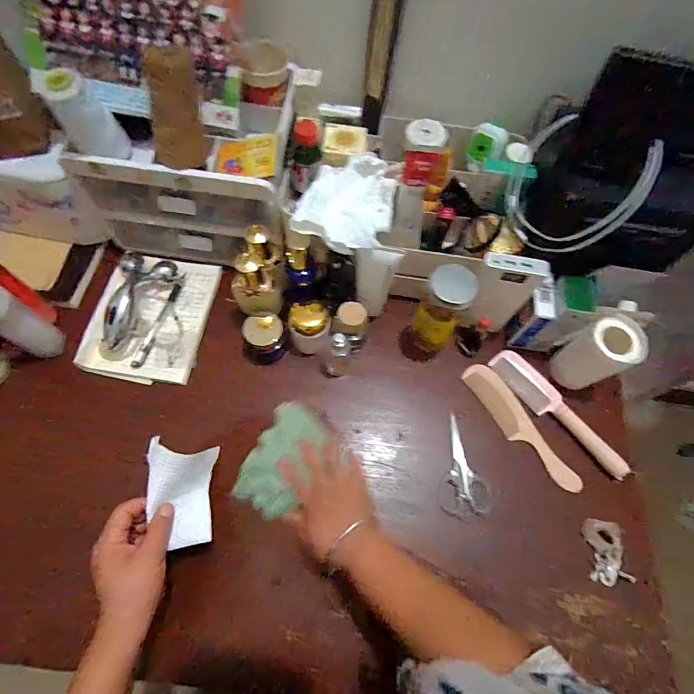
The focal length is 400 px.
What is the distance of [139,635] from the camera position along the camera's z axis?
0.360 metres

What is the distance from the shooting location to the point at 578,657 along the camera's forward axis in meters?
0.458

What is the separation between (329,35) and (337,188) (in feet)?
0.704

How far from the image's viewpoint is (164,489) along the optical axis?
0.424 m

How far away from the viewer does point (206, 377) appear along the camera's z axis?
573 mm

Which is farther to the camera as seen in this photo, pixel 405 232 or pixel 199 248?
pixel 199 248

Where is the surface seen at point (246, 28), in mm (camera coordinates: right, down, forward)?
(-119, -376, 474)

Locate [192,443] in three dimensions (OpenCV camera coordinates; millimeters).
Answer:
(-209, 130, 540)

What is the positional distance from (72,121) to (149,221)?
16.6cm

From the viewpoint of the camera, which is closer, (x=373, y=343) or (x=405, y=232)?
(x=405, y=232)

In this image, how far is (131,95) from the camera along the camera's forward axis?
48.4cm

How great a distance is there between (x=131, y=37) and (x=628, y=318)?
0.689 m

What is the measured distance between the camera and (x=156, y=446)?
1.405 feet

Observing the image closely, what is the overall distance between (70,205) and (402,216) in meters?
0.485

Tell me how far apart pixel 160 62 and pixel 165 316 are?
31.6 centimetres

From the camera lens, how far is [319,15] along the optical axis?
1.665 feet

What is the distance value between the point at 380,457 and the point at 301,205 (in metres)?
0.336

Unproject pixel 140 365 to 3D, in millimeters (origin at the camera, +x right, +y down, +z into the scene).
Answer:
(-292, 27, 567)

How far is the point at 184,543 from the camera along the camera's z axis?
42.7 centimetres

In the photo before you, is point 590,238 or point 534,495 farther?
point 534,495

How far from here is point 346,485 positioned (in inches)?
19.35
